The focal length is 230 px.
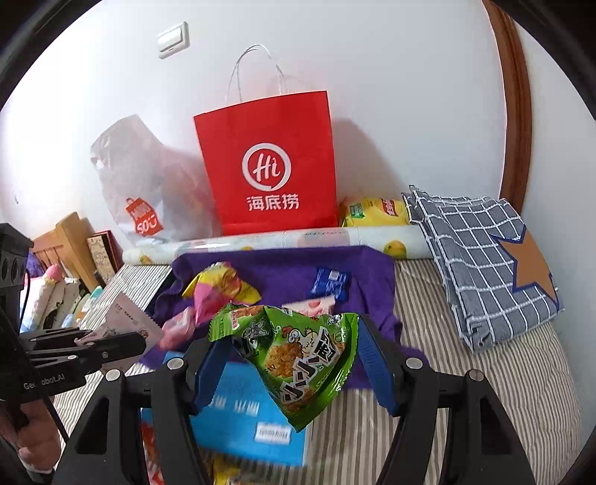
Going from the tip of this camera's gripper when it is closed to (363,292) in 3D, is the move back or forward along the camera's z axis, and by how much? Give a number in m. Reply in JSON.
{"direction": "forward", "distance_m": 0.174}

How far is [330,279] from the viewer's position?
319 millimetres

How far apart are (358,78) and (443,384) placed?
19.56 inches

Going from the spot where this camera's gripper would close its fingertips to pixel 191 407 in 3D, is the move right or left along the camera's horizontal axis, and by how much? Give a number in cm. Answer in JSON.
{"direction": "left", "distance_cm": 3.5}

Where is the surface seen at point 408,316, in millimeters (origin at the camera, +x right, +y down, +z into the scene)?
(153, 77, 274)

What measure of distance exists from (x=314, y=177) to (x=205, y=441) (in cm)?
37.1

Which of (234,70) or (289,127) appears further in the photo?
(234,70)

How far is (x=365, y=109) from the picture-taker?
1.238ft

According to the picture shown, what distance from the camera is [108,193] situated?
1.187ft

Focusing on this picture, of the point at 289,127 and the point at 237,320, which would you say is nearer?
the point at 237,320

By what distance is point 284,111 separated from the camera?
0.959 ft

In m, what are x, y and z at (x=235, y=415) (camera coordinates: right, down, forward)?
(-0.046, 0.122, 0.146)

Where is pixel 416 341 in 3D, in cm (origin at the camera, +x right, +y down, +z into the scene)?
(15.1, 10.0, 24.2)

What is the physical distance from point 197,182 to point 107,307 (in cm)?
33.4

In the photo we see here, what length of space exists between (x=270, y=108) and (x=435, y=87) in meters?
0.358

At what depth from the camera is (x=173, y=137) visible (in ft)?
1.475

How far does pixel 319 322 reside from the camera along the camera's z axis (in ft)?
0.315

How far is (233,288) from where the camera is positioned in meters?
0.304

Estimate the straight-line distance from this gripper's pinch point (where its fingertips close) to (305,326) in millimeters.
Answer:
39

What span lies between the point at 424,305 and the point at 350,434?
0.202m

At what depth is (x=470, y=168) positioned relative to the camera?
39.3cm

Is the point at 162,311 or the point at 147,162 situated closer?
the point at 162,311

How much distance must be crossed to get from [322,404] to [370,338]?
4.0 centimetres

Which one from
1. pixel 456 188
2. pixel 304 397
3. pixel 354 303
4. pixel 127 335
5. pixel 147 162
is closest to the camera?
pixel 304 397

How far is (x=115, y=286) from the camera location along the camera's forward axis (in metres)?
0.404

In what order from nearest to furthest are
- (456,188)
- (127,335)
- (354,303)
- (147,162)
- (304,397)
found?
(304,397), (127,335), (354,303), (147,162), (456,188)

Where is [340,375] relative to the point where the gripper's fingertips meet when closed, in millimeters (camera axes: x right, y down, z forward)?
(20, 16, -37)
